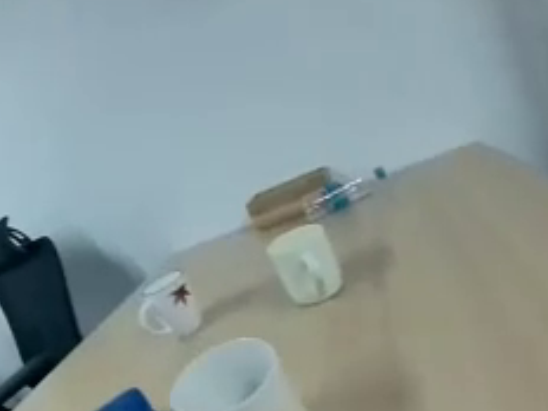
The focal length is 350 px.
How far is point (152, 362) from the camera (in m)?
0.542
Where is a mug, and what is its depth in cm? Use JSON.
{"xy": [168, 308], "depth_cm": 55.5}
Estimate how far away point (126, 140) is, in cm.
107.6
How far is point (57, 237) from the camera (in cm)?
132.1
